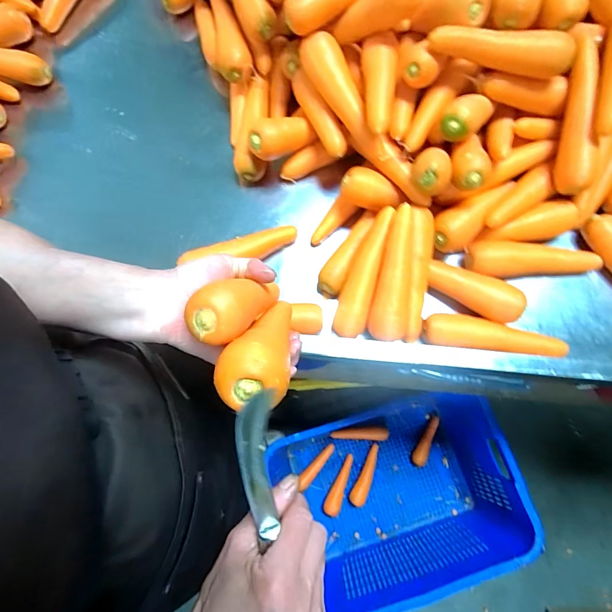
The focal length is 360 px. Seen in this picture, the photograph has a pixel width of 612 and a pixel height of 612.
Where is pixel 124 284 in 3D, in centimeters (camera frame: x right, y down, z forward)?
(-13.8, -1.7, 27.8)

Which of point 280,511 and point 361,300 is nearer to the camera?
point 280,511

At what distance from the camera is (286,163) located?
54.7 cm

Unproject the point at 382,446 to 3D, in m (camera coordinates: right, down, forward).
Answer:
(0.245, 0.453, 1.174)

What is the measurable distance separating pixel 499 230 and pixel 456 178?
4.21 inches

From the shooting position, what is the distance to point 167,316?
0.275m

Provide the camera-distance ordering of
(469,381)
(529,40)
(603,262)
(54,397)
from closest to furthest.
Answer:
(54,397) → (529,40) → (603,262) → (469,381)

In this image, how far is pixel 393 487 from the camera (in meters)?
1.146

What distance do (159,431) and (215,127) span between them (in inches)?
18.63

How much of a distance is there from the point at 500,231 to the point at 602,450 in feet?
3.775

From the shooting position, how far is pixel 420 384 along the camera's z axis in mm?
821

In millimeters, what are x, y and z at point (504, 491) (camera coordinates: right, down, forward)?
(524, 490, 962)

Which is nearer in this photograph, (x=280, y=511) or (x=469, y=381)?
(x=280, y=511)

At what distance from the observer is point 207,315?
247 millimetres

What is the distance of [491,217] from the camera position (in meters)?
0.472

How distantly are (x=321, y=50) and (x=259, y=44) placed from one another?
0.127 metres

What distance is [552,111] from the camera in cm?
48.5

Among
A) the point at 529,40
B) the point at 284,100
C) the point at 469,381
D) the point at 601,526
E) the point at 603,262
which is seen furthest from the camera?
the point at 601,526

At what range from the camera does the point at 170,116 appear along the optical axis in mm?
606

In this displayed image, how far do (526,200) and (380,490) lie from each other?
971 millimetres

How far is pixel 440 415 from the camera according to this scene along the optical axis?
116.7 centimetres

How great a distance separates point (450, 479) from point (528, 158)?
0.993 meters

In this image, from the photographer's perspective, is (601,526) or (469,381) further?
(601,526)
